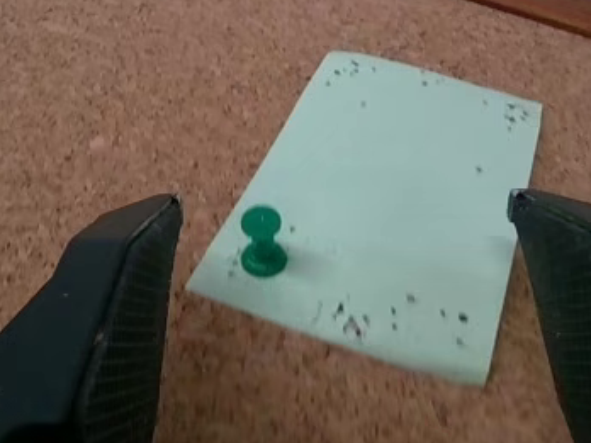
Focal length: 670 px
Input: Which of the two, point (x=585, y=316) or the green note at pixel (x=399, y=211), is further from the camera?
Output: The green note at pixel (x=399, y=211) is deeper.
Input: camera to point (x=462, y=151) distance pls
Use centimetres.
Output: Its depth is about 13.9 centimetres.
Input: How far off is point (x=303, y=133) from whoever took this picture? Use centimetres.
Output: About 14.1 centimetres.
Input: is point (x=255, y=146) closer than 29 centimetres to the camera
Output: Yes.
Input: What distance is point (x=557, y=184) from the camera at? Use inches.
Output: About 5.3 inches.
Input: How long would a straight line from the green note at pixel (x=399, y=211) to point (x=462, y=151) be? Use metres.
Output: Somewhere around 0.023 metres.
